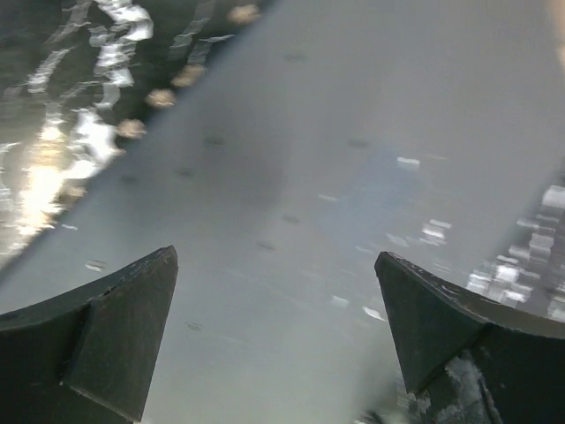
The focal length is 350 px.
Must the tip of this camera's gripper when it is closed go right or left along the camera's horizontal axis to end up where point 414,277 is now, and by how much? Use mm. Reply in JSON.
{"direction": "right", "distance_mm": 45}

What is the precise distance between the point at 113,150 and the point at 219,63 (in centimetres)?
8.6

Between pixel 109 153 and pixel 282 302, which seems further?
pixel 282 302

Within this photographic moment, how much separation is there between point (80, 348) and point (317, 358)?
0.212 meters

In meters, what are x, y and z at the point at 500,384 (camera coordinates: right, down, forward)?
(0.044, 0.035, 0.070)

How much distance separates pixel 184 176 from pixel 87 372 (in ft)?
0.400

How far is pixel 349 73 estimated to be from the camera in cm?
20.9

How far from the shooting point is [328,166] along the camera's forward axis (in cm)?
22.0

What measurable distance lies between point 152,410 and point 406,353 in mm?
177

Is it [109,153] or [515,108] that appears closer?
[109,153]

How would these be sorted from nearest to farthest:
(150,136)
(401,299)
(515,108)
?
(401,299) → (150,136) → (515,108)

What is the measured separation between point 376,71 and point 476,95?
92 mm

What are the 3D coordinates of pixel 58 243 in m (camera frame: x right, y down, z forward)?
(-0.113, 0.014, 0.171)

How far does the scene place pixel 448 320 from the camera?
0.091 m

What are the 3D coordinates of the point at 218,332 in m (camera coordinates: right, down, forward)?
(-0.042, 0.075, 0.220)

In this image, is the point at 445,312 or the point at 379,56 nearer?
the point at 445,312

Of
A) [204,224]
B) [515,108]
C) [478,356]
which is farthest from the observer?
[515,108]

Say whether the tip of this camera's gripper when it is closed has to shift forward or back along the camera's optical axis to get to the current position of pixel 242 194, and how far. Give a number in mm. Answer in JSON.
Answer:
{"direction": "forward", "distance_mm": 53}

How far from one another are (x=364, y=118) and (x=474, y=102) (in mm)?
98

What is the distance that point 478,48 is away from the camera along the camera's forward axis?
242 mm

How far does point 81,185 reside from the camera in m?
0.207

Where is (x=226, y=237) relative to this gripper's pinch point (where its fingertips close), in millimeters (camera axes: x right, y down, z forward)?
(-32, -6, 56)

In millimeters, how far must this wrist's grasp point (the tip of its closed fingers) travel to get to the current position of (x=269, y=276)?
79

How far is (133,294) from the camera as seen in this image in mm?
103

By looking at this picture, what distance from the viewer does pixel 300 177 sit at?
214mm

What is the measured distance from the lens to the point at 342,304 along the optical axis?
0.838 ft

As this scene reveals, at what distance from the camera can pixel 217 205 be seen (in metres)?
0.198
